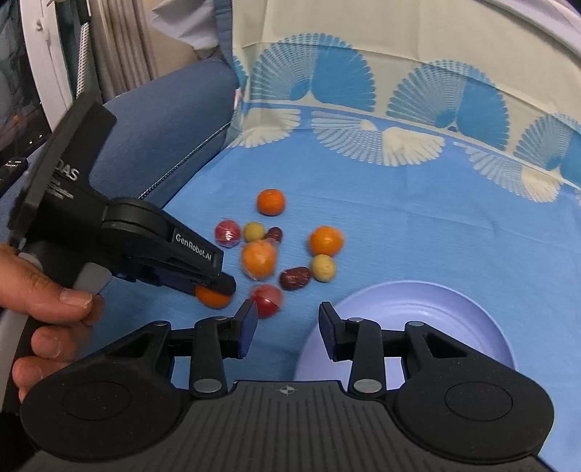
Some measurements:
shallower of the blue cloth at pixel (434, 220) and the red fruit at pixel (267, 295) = red fruit
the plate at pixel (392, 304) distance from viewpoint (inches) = 9.5
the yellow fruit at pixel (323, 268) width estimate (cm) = 2.6
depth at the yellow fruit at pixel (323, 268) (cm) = 27.5
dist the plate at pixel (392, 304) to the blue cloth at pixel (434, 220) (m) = 0.158
